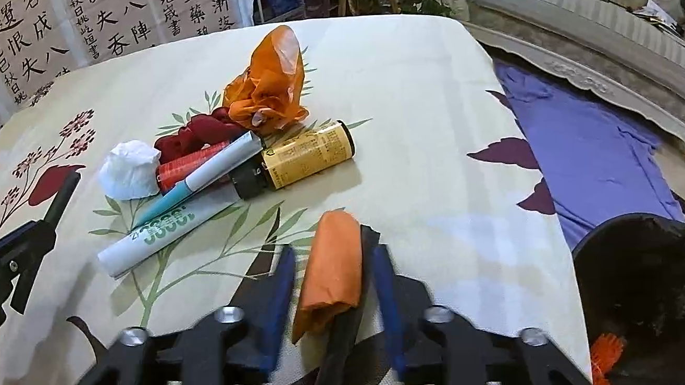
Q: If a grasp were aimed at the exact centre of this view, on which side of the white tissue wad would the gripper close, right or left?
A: right
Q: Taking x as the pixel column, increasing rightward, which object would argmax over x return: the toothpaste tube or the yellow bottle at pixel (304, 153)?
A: the yellow bottle
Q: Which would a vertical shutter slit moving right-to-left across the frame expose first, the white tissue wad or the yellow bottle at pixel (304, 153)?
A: the yellow bottle
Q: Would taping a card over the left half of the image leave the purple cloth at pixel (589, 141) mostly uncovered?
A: yes
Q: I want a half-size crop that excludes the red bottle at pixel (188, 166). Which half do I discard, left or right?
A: left
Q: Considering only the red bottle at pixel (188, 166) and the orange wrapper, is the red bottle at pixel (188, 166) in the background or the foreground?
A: the background
